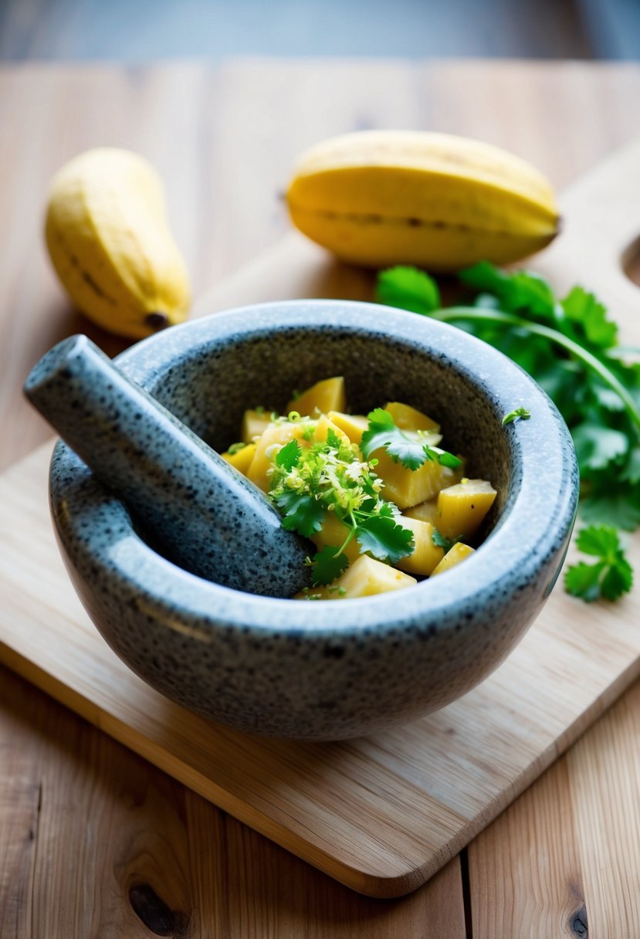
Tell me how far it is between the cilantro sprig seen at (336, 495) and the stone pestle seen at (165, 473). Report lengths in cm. 5.4
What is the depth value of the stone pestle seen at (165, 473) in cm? 47.5
